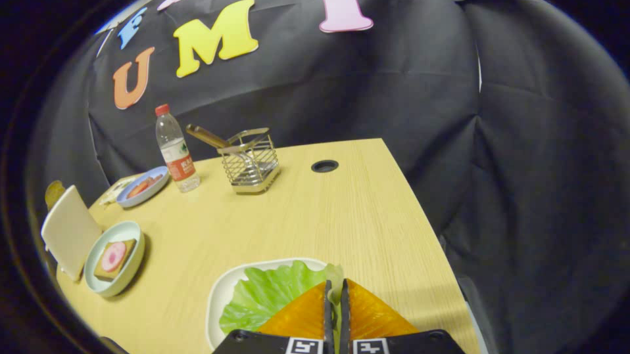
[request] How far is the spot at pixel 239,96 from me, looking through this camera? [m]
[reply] Roughly 0.644 meters from the viewpoint.
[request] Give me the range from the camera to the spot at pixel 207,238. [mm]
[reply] The spot at pixel 207,238 sits about 288 millimeters away.
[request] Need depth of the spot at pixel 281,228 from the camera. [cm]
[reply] 28.7 centimeters, roughly.
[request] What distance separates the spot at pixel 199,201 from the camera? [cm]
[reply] I'd say 39.6 centimeters.
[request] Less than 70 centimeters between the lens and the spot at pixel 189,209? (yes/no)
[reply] yes
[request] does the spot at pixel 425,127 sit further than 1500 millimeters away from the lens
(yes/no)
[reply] no
